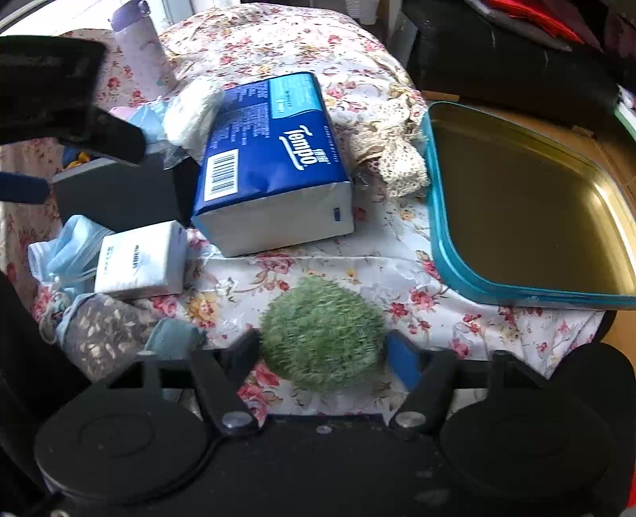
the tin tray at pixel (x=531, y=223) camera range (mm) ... 227
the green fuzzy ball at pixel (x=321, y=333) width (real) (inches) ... 2.1
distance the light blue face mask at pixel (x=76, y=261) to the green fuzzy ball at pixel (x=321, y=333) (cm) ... 21.2
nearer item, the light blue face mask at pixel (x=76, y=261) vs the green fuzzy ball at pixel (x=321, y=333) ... green fuzzy ball
